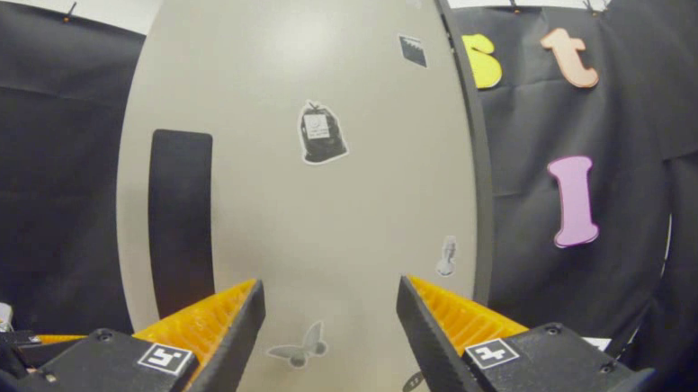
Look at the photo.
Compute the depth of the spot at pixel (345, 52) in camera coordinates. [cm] 22.7cm
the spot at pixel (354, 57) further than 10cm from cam yes
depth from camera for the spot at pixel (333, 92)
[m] 0.216m
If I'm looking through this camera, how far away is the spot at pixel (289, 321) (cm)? 18.6cm
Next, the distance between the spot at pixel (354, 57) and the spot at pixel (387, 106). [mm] 60mm
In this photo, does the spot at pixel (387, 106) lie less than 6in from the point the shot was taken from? no
